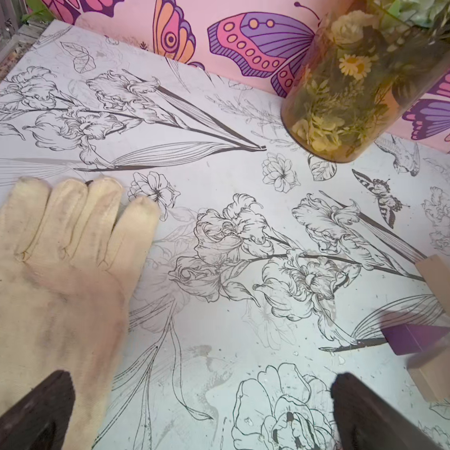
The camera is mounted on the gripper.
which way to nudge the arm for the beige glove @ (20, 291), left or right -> left
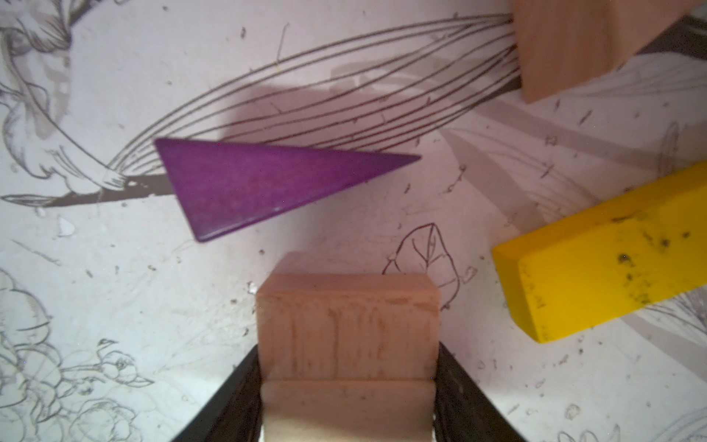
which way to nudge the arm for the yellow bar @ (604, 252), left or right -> right
